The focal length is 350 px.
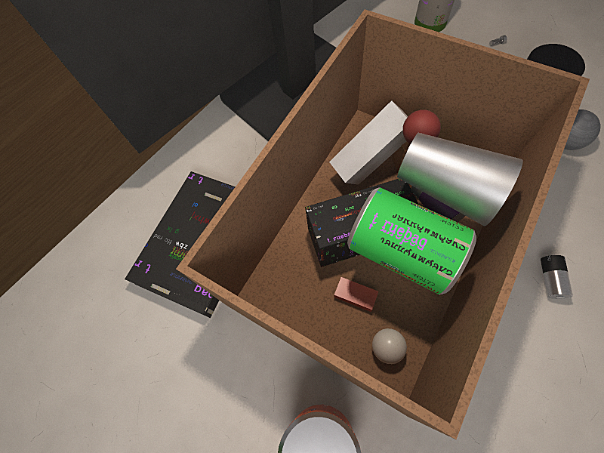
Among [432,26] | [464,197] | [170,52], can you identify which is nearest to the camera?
[464,197]

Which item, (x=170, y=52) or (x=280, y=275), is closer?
(x=170, y=52)

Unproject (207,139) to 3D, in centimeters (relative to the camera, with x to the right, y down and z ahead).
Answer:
(-15.7, -14.5, 58.8)

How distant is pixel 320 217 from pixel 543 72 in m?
0.29

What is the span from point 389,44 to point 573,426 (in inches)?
19.53

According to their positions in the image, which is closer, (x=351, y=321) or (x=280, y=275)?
(x=351, y=321)

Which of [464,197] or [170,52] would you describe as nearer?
[464,197]

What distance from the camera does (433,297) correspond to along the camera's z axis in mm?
457

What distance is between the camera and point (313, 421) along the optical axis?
0.32 m

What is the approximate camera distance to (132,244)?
0.52 m

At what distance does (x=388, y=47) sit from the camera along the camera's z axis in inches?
17.98

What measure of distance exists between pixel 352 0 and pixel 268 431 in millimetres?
755

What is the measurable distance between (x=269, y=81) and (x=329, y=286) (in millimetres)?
374

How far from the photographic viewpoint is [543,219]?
49.1cm

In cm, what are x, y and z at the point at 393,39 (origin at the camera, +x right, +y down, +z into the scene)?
(11.5, -23.4, 44.3)

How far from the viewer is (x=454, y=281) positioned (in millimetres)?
332

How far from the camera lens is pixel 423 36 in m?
0.42

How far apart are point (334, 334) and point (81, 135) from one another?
1.60 meters

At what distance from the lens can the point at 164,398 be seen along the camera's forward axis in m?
0.43

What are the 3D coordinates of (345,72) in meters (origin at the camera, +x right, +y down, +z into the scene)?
(0.056, -0.198, 0.457)

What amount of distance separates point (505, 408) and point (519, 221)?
0.23 m

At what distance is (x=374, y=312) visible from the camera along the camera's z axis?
45.5 cm

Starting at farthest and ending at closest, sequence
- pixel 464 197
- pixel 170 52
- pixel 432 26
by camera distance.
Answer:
pixel 432 26, pixel 170 52, pixel 464 197
